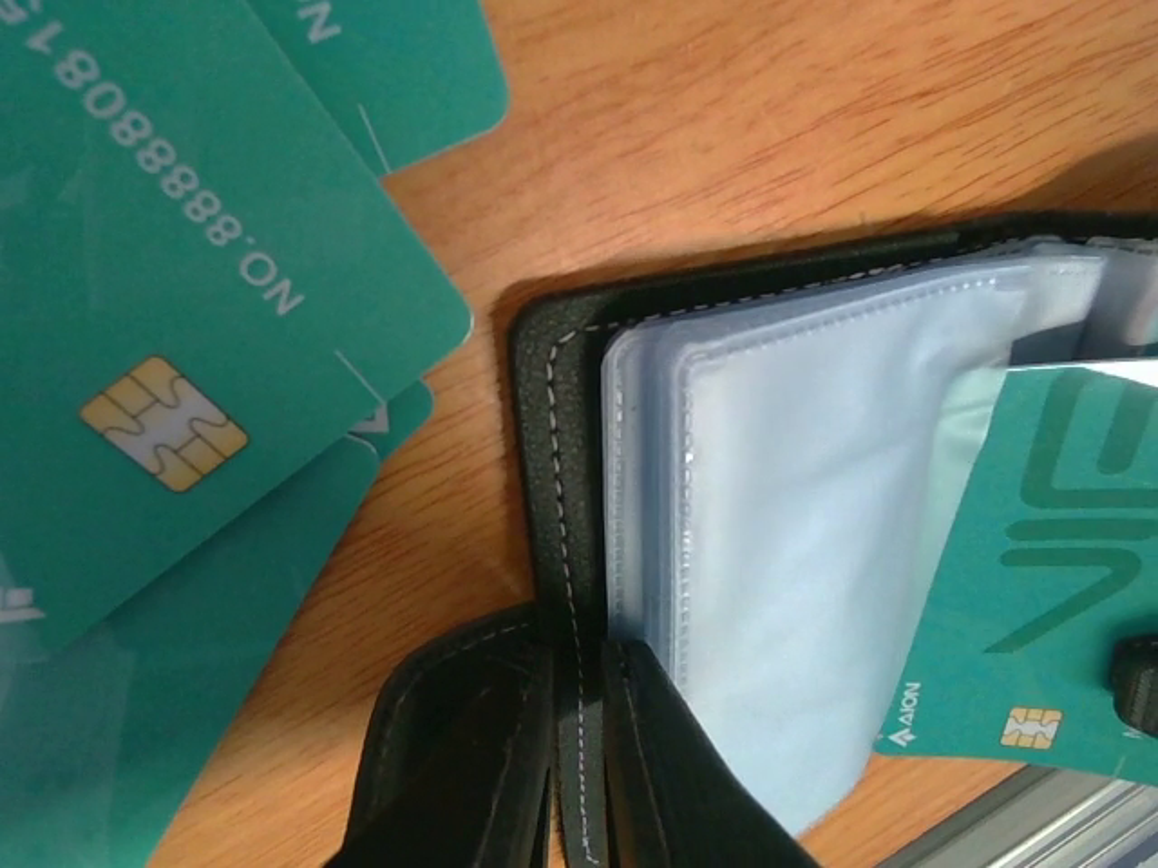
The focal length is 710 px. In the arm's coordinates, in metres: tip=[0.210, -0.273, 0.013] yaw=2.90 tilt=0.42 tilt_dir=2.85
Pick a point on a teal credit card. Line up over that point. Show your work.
Teal credit card: pixel (1046, 574)
Going straight down, the gripper lands at: (578, 679)
Offset right in the image: about 0.073 m
Offset up in the image: about 0.006 m
Image right, in the arm's axes = (cos(yaw), sin(yaw)) = (cos(2.90), sin(2.90)) = (-0.971, 0.239)
Image up, in the arm's axes = (-sin(yaw), cos(yaw)) = (-0.239, -0.971)
Move = offset right * image right + offset up * image up = 0.073 * (-0.971, 0.239) + 0.006 * (-0.239, -0.971) = (-0.072, 0.012) m
New position = tip + move = (0.210, -0.273) + (-0.072, 0.012) = (0.138, -0.261) m
Distance to move = sqrt((-0.072)^2 + 0.012^2) = 0.073 m
Lined up to begin with (within 0.02 m)? 0.073 >= 0.02, so no
